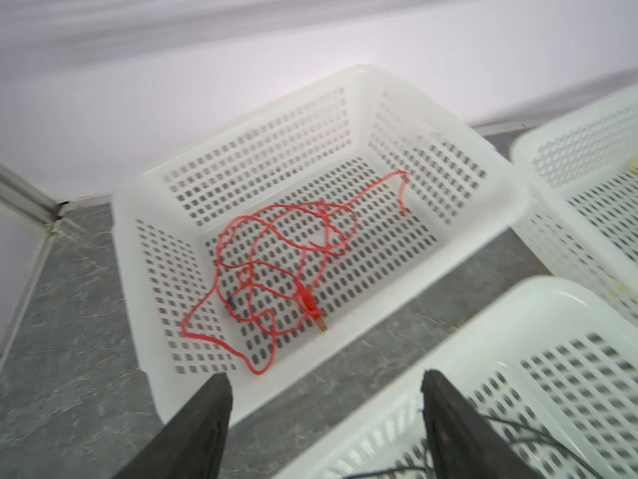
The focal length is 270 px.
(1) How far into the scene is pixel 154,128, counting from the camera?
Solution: About 37.1 cm
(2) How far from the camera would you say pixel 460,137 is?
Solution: About 27.6 cm
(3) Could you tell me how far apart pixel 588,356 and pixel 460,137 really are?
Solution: About 20.3 cm
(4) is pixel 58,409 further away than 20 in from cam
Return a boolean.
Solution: False
